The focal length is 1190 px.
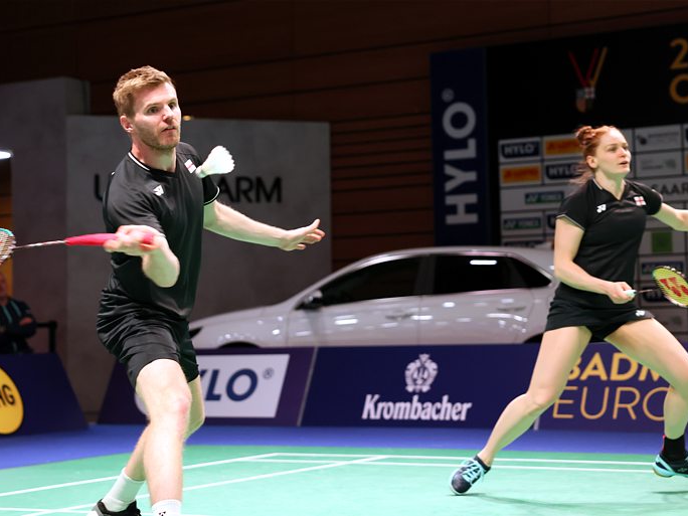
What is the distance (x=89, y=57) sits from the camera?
18.4 m

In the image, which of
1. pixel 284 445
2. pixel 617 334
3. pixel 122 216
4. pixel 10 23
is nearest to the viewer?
pixel 122 216

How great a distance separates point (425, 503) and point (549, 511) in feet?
2.48

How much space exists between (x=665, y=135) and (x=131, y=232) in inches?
443

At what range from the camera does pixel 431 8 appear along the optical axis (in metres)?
16.1

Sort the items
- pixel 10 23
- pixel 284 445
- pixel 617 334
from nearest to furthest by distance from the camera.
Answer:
pixel 617 334
pixel 284 445
pixel 10 23

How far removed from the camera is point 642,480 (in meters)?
7.78

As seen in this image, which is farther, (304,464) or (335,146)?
(335,146)

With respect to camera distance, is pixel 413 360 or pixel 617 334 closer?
pixel 617 334

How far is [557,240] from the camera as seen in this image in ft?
22.9

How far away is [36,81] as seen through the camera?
16781 mm

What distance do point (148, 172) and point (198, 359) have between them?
27.2ft

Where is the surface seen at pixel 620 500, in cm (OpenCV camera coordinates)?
(159, 140, 687)

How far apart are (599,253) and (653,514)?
1.53 m

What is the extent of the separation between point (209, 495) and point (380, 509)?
50.2 inches

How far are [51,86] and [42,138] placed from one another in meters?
0.81

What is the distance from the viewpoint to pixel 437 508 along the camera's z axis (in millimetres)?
6676

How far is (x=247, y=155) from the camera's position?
1644cm

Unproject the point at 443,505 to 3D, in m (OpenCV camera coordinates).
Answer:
(0.57, 1.41, 6.79)

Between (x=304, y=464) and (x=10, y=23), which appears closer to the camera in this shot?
(x=304, y=464)

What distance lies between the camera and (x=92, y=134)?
16.2m

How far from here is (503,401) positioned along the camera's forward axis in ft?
37.8

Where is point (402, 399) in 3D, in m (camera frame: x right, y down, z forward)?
(0.59, 1.43, 12.03)
